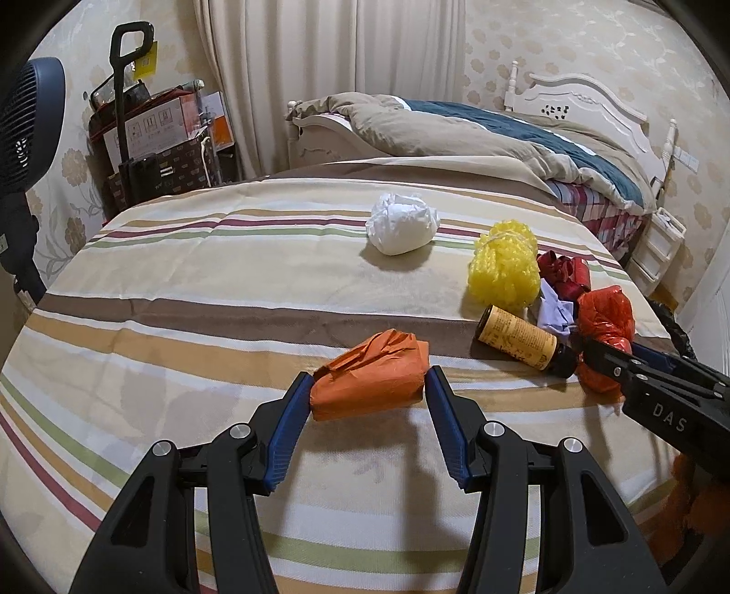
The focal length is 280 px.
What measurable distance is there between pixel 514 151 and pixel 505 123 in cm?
103.9

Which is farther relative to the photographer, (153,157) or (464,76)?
(464,76)

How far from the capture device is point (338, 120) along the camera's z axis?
0.764m

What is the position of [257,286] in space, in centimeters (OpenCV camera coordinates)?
(-8.2, -1.6, 19.9)

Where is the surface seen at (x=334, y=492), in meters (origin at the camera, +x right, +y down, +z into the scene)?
(-0.015, 0.083, 0.105)

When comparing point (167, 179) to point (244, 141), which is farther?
point (244, 141)

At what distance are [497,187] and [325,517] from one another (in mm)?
412

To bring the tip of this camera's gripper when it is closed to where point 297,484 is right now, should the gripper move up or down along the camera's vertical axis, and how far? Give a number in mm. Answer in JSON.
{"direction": "down", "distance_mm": 46}

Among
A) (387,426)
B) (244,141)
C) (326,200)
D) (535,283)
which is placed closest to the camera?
(387,426)

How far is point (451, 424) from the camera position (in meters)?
0.080

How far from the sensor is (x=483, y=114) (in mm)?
1258

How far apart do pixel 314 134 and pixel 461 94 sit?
1744 millimetres

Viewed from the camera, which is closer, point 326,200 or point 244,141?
point 326,200

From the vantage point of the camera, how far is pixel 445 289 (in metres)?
0.201

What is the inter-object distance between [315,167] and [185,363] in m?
0.321

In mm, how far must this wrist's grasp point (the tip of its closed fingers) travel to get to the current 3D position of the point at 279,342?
64

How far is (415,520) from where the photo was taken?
96mm

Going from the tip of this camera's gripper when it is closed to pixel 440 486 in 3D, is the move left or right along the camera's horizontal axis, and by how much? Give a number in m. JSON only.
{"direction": "right", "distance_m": 0.034}

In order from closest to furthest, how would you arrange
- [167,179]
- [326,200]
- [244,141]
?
[326,200], [167,179], [244,141]

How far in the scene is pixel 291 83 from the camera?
1318 millimetres

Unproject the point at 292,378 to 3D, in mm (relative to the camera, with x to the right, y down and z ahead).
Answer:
(-41, 39, 147)

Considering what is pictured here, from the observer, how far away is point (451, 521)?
0.094 meters

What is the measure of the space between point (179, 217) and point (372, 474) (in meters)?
0.355

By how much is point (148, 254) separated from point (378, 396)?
0.286 meters

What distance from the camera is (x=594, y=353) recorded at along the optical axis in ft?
0.420

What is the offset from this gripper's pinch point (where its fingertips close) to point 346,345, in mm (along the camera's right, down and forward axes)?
(-12, -12, 33)

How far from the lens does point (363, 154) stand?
2.170 feet
